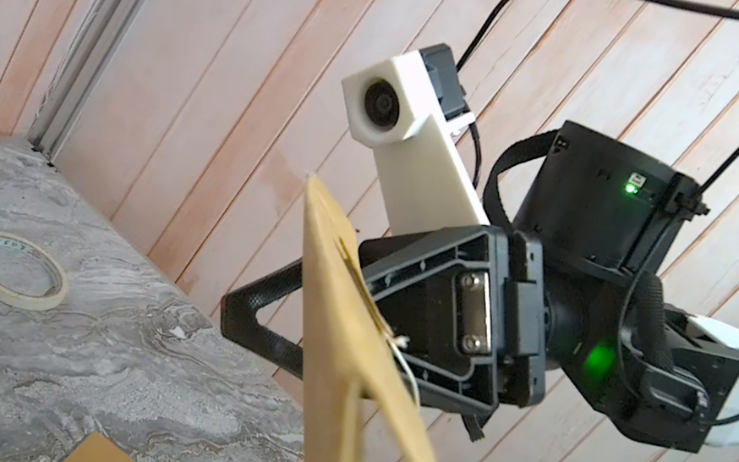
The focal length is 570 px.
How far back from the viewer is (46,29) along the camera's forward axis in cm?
66.6

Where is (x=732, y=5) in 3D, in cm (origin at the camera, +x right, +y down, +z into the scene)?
(38.9, -22.6, 65.7)

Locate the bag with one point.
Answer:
(326, 444)

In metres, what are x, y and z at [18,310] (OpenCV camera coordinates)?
(-0.302, 0.064, 0.465)

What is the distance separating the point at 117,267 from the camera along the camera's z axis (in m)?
0.623

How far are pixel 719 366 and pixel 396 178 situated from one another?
0.189 meters

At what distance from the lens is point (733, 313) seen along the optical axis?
0.685 meters

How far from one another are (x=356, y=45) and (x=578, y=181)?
1.581 ft

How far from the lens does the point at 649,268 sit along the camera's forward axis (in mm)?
288

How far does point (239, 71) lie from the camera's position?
733 mm

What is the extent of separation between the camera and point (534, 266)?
0.762 feet

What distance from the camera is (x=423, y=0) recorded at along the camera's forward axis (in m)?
0.697

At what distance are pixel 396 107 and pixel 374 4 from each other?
1.673ft

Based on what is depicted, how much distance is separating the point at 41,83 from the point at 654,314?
0.731 meters

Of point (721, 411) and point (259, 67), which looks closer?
point (721, 411)

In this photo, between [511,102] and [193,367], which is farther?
[511,102]

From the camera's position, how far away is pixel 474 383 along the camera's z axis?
212 millimetres

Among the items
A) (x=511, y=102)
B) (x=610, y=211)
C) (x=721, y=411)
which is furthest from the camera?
(x=511, y=102)
